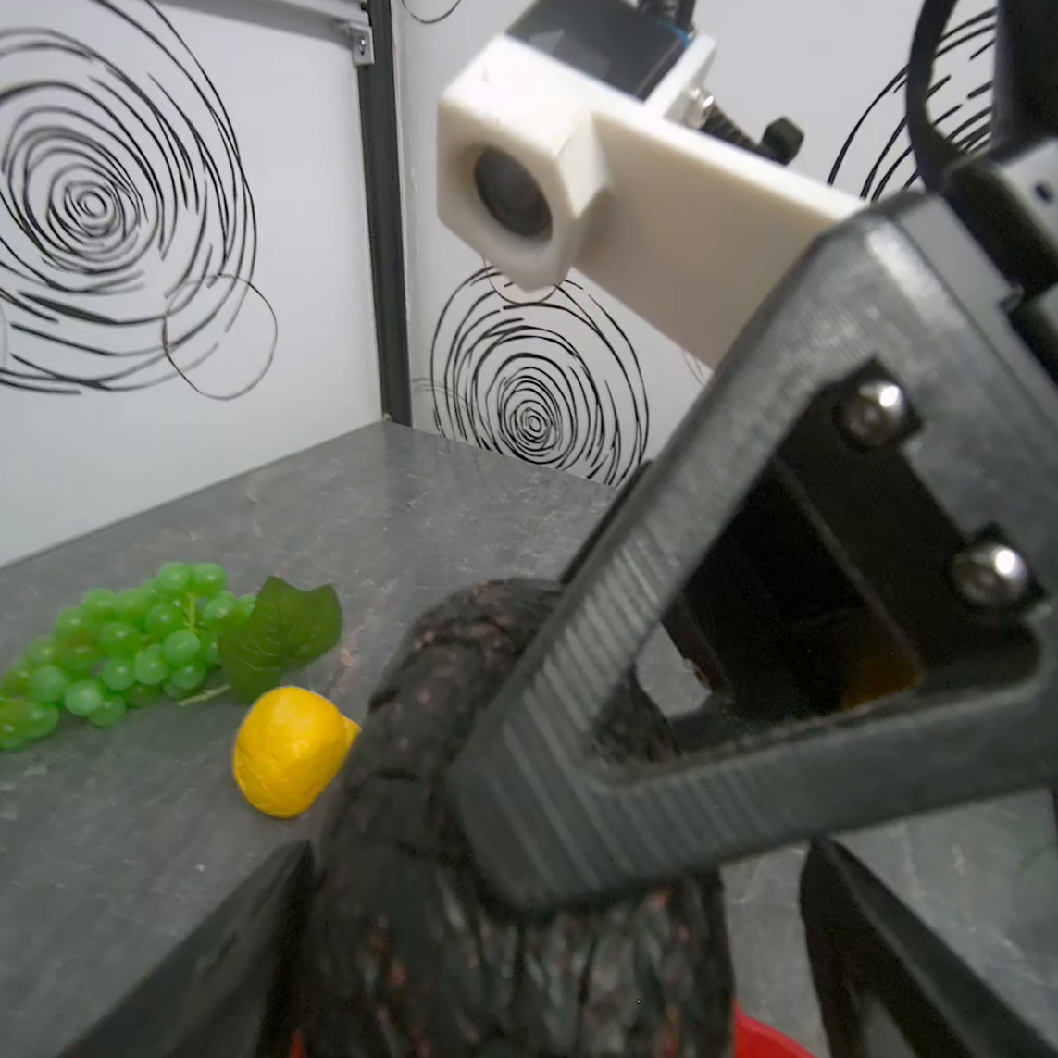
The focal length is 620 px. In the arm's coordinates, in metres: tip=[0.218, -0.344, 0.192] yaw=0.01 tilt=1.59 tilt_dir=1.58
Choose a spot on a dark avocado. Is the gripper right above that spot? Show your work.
Dark avocado: at (450, 959)
Spot straight below the gripper: (558, 873)
Gap right in the image ≈ -0.012 m
Gap up in the image ≈ -0.023 m
Image right, in the arm's axes = (cos(yaw), sin(yaw)) = (cos(0.01), sin(0.01)) = (1.000, 0.010)
Image up, in the arm's axes = (-sin(yaw), cos(yaw)) = (-0.010, 1.000)
Move = gap right × image right + gap up × image up = -0.012 × (1.000, 0.010) + (-0.023) × (-0.010, 1.000) = (-0.012, -0.023) m
Goal = tip + move = (0.218, -0.344) + (-0.012, -0.023) = (0.206, -0.367) m
Length of the move = √((-0.012)² + (-0.023)²) = 0.026 m
Lined up (within 0.02 m)? 0.026 ≥ 0.02, so no
